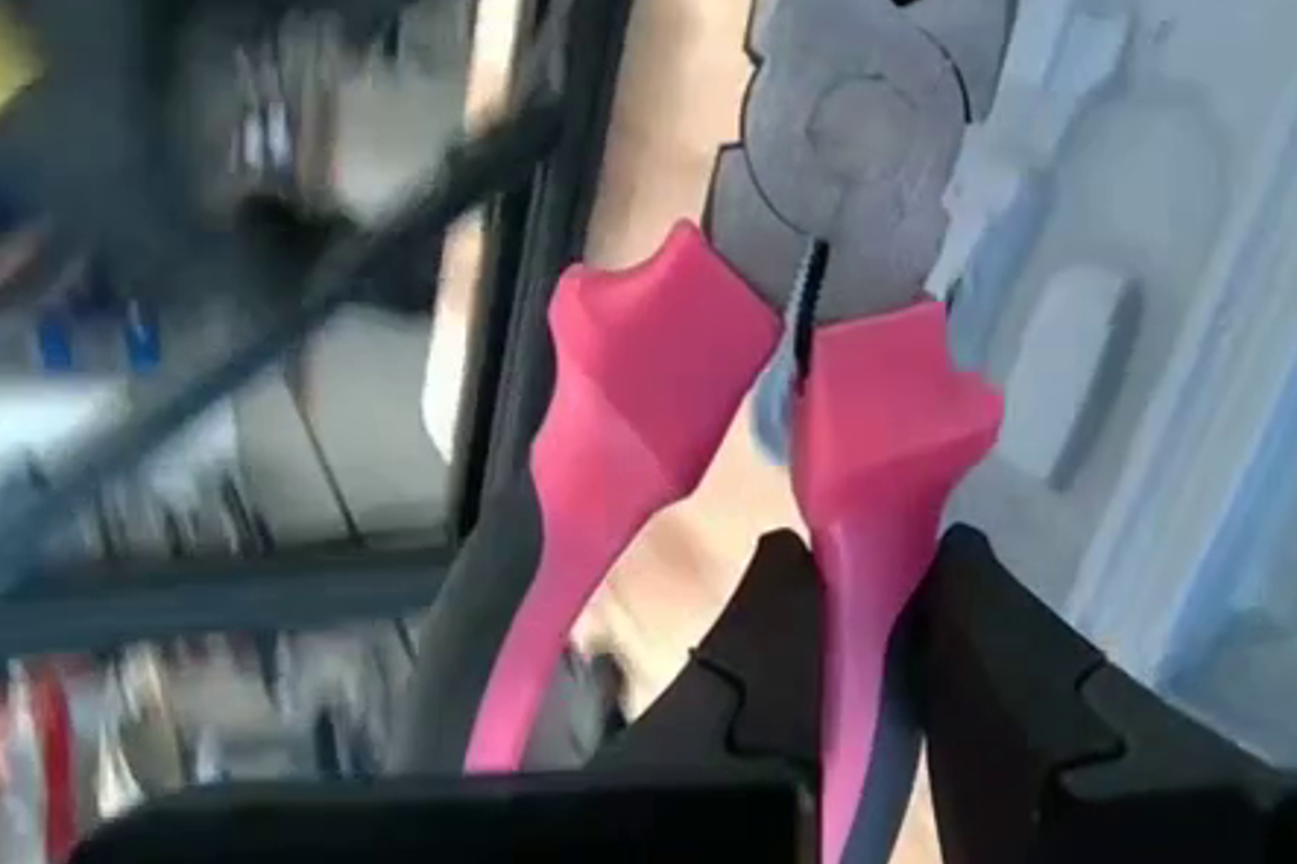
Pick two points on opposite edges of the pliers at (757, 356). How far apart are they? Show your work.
Physical span ≈ 4.7 cm
Endpoints: (562, 281), (991, 446)
Span in pixels = sqrt((991 - 562)^2 + (446 - 281)^2) = 460 px
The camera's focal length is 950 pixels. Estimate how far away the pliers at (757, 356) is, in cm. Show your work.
Depth = focal length * physical span / span in pixels = 950 * 4.7 / 460 = 9.7 cm
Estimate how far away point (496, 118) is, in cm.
39.0
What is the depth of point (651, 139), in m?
0.376
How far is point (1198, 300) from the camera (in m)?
0.181
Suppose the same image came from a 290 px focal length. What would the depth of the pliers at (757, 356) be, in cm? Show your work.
Depth = focal length * physical span / span in pixels = 290 * 4.7 / 460 = 3.0 cm
